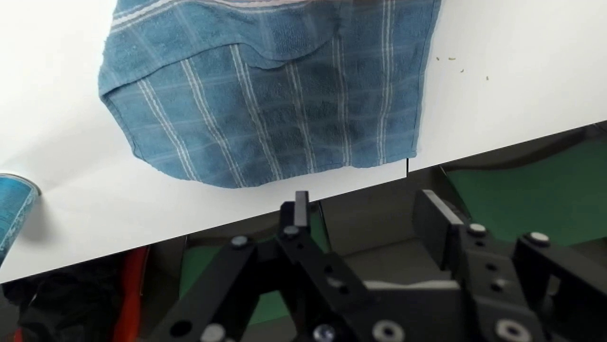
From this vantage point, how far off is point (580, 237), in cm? About 81.7 cm from the camera.
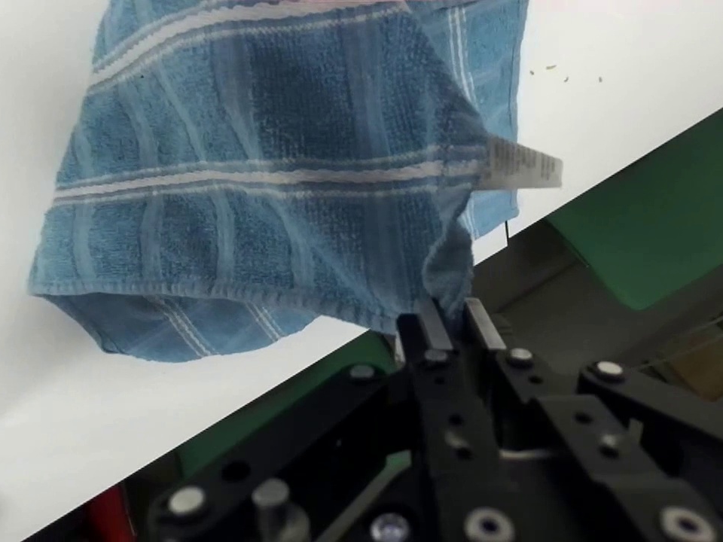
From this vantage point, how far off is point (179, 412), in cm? About 54.3 cm from the camera.
